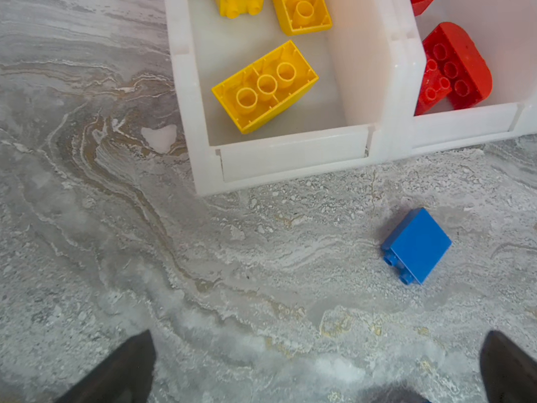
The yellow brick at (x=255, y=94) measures 3.7 centimetres across.
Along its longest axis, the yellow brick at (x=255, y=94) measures 6.2 centimetres.
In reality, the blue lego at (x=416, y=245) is 3.6 centimetres wide.
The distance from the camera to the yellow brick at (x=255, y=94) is 21.7 centimetres.
